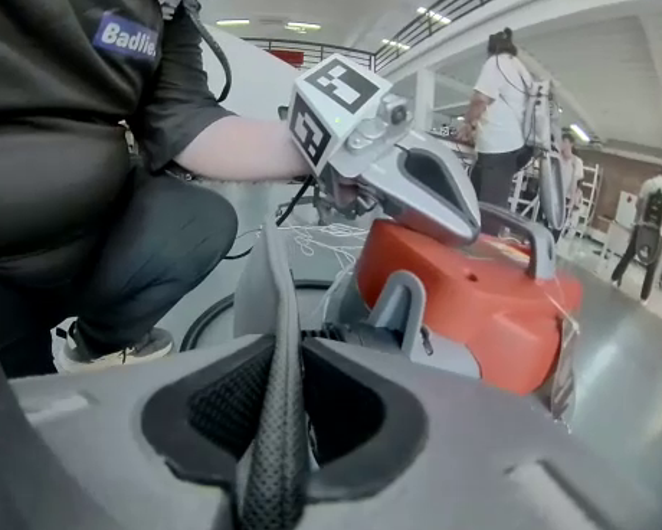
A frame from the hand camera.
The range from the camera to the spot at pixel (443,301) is 13.1 cm.
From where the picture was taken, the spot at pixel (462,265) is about 14.2 cm away.
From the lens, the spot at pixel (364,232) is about 152.5 cm away.
